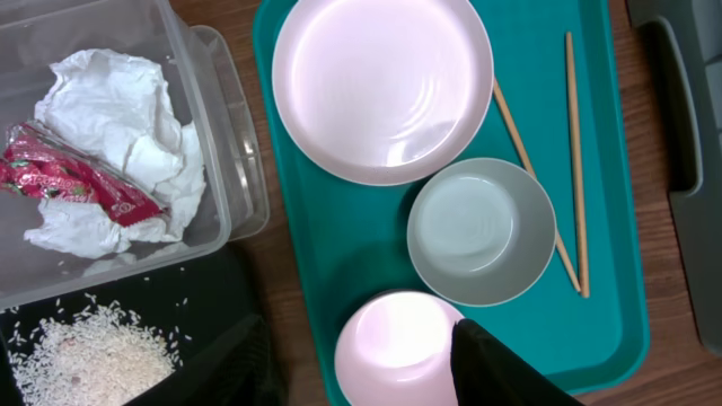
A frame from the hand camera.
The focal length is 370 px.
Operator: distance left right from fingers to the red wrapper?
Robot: left by 26 cm
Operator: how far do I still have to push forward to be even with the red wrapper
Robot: 21 cm
